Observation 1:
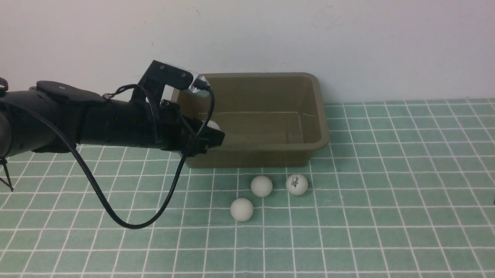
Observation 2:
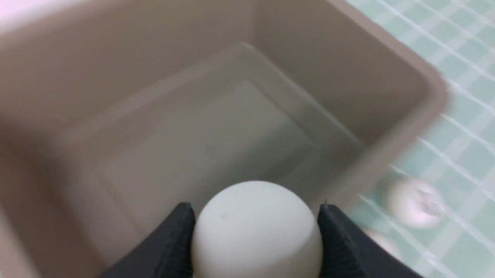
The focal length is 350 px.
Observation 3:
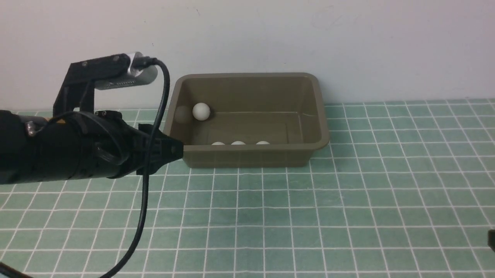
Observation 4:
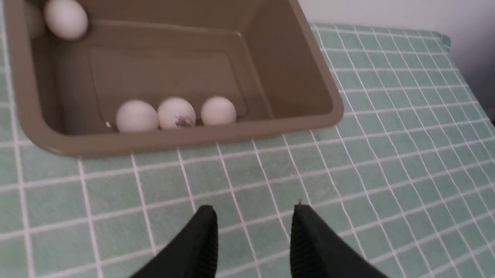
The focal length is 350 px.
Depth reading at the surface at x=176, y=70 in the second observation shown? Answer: about 13.0 inches
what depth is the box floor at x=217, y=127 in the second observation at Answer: about 12.8 inches
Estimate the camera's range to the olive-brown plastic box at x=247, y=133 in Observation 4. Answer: about 12.4 inches
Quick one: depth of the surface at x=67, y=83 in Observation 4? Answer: about 13.8 inches
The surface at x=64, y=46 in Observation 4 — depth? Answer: about 14.4 inches
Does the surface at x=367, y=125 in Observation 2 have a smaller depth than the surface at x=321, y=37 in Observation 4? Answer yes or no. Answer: yes
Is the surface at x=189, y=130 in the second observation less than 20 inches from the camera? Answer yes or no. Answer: yes
